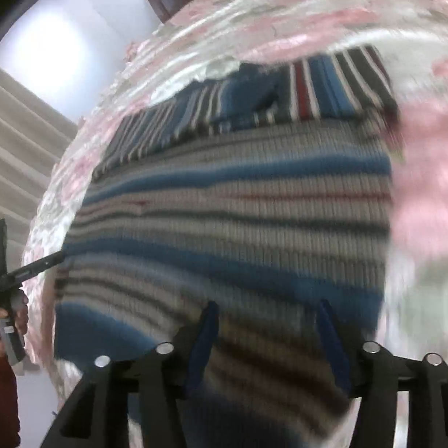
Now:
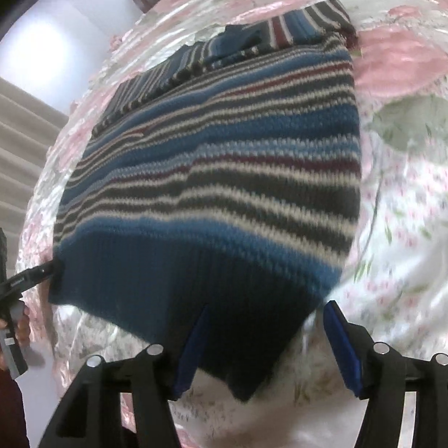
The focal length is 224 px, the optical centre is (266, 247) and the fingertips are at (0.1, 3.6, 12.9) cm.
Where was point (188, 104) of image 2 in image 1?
[191, 185]
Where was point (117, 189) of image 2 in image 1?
[115, 282]
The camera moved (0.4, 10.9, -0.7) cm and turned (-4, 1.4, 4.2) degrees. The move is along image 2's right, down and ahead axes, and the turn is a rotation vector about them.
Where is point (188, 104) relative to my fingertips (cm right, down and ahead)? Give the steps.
Match in image 1: (191, 185)
Lens distortion: too large to triangulate
Estimated depth ≈ 23.3 cm
Right of the camera ≈ -10.0 cm
Down from the camera ≈ -18.3 cm
From the fingertips = (right, down, depth) − fingertips = (-10.0, -18.3, 23.3) − (0.1, 3.6, 12.9) = (-10.1, -21.9, 10.4) cm
If I closed now, would that point be between the fingertips? no
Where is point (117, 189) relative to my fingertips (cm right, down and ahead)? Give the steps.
Match in image 1: (115, 282)
Lens distortion: too large to triangulate
Estimated depth ≈ 22.7 cm
Right of the camera ≈ -18.6 cm
Down from the camera ≈ -7.1 cm
From the fingertips = (right, down, depth) − fingertips = (-18.6, -7.1, 22.7) − (0.1, 3.6, 12.9) = (-18.7, -10.7, 9.8) cm
If I closed now, would that point be between the fingertips? no
